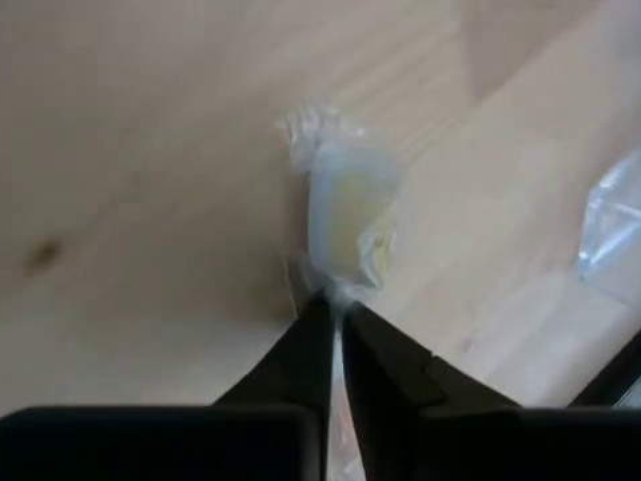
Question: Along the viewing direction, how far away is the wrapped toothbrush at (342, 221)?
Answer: ~9.9 cm

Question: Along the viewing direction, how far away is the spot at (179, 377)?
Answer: ~9.2 cm

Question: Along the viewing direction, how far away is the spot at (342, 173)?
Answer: ~9.3 cm

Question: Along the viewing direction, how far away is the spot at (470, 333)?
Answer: ~16.1 cm

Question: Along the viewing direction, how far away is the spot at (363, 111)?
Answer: ~8.9 cm

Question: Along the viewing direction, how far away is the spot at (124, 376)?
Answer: ~8.4 cm

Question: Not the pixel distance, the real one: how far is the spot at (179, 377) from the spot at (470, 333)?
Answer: ~11.0 cm

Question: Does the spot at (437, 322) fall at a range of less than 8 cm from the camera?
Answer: no

